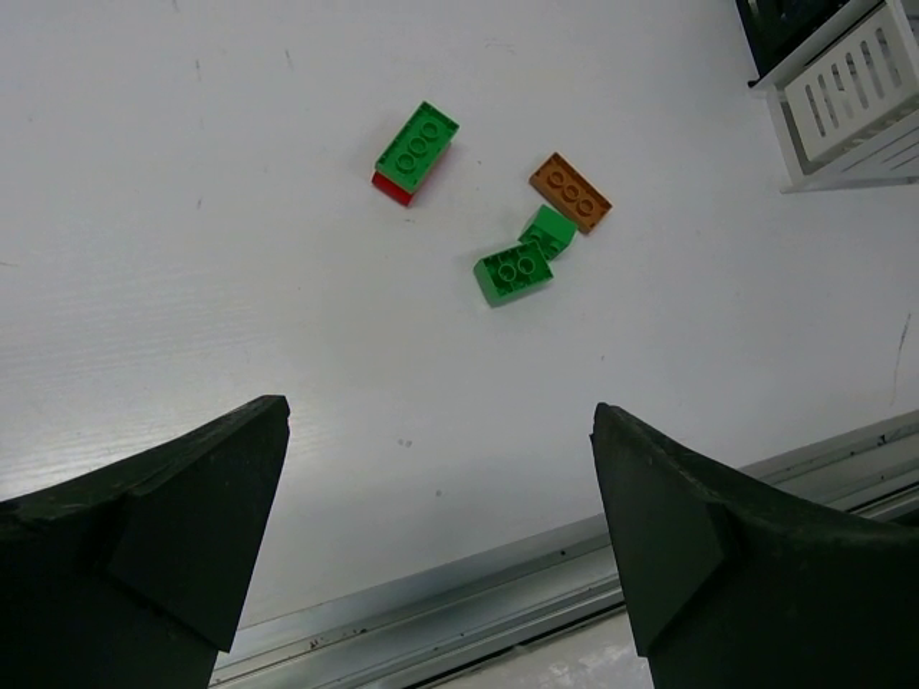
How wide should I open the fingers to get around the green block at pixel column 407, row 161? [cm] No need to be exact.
The green block at pixel column 407, row 161 measures 3 cm across.
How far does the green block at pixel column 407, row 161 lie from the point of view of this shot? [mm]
In camera coordinates, the green block at pixel column 407, row 161 has a depth of 392 mm.
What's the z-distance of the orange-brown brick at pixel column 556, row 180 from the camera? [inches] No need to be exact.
From where the picture was taken, the orange-brown brick at pixel column 556, row 180 is about 17 in away.
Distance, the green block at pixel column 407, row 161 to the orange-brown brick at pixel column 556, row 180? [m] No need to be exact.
The direct distance between the green block at pixel column 407, row 161 and the orange-brown brick at pixel column 556, row 180 works out to 0.12 m.
